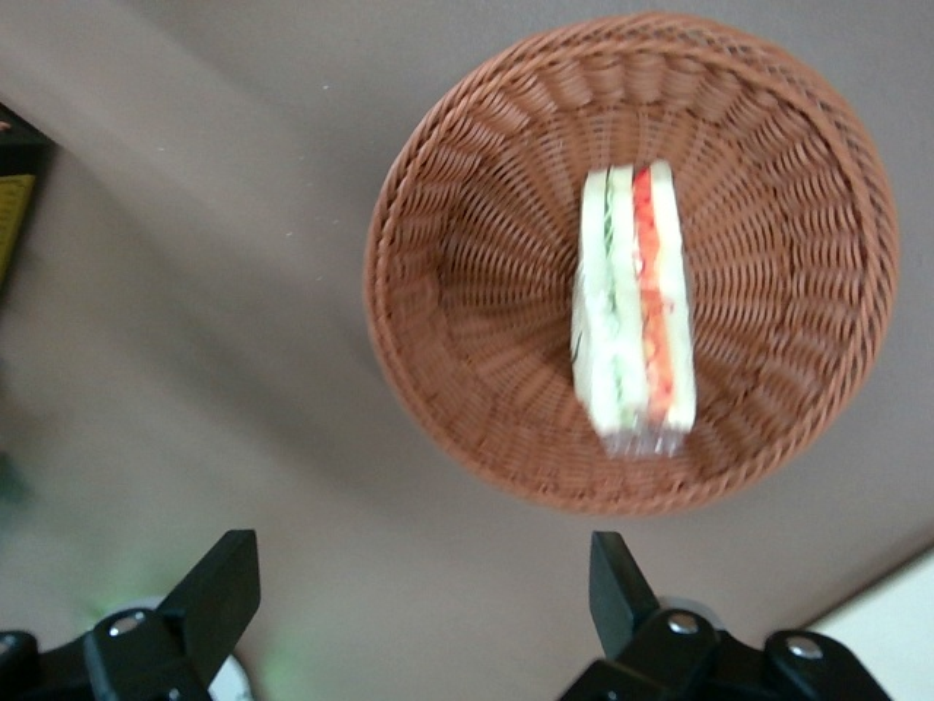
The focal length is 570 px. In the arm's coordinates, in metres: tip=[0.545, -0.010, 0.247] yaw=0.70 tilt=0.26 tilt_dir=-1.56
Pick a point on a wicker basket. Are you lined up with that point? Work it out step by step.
Wicker basket: pixel (780, 178)
Spot straight below the gripper: (508, 311)
Offset right in the picture ~ 0.153 m
Offset up in the picture ~ 0.085 m
Picture right, in the arm's axes = (cos(yaw), sin(yaw)) = (cos(0.70), sin(0.70)) = (0.765, 0.644)
Picture up, in the arm's axes = (-sin(yaw), cos(yaw)) = (-0.644, 0.765)
Move = offset right * picture right + offset up * picture up = 0.153 * (0.765, 0.644) + 0.085 * (-0.644, 0.765) = (0.062, 0.164) m
Target = tip + move = (0.545, -0.010) + (0.062, 0.164) = (0.607, 0.154) m
Length of the move = sqrt(0.062**2 + 0.164**2) = 0.175 m
Lined up (within 0.02 m)? 0.175 >= 0.02, so no
